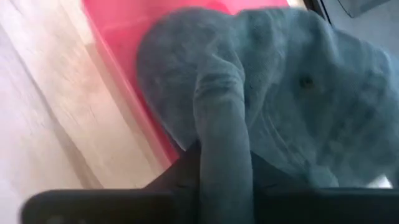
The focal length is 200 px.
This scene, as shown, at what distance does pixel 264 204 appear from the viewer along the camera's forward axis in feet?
0.200

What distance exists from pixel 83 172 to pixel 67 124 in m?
0.043

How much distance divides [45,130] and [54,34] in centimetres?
8.1

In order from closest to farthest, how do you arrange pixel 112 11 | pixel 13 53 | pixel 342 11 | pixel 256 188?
pixel 256 188 < pixel 13 53 < pixel 112 11 < pixel 342 11

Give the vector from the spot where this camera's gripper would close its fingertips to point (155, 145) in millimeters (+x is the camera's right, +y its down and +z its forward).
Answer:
(-53, 14, 92)

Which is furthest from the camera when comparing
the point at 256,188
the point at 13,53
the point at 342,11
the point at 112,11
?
the point at 342,11

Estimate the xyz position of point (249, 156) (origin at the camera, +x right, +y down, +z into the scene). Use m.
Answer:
(0.020, 0.017, 0.079)

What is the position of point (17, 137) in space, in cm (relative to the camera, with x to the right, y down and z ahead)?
(-13.8, 1.8, 15.3)

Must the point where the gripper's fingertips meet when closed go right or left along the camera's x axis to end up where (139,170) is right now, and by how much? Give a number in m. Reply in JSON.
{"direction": "left", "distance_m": 0.066}

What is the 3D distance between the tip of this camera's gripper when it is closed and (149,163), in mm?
109

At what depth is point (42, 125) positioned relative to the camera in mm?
161

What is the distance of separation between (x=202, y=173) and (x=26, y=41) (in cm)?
18.3

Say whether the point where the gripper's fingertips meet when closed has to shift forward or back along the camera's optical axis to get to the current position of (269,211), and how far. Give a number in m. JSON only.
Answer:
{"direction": "back", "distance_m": 0.050}

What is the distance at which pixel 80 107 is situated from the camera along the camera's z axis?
6.84 inches

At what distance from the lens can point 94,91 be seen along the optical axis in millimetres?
180

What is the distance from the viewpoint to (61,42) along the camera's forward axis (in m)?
0.172

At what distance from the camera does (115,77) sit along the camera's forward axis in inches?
7.47

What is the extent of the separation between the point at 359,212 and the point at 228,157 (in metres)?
0.040

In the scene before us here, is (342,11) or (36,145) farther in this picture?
(342,11)

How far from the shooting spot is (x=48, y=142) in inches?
6.36

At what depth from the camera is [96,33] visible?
0.185 meters

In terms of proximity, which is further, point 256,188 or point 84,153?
point 84,153

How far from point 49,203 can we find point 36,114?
6.38 inches

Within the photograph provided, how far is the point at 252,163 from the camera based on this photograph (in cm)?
7.6

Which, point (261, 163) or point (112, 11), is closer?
point (261, 163)

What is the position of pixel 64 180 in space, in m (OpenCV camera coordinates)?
(-0.109, 0.055, 0.164)

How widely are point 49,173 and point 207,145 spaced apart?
0.153 m
